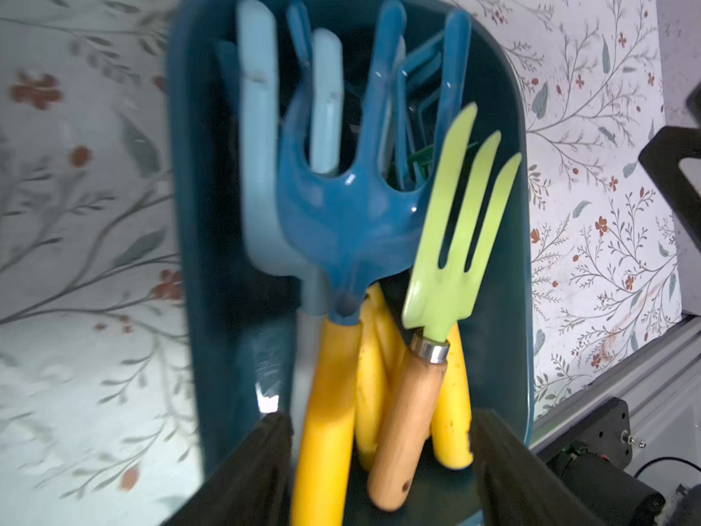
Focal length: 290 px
Operator: Pushing it away from the image centre, which direction does the storage box near 511,296 go: right or left?
Robot: right
Operator: Stitching this image onto the right end of a panorama, would the storage box near 511,296 sit nearer the stitch line than the far edge?
Robot: no
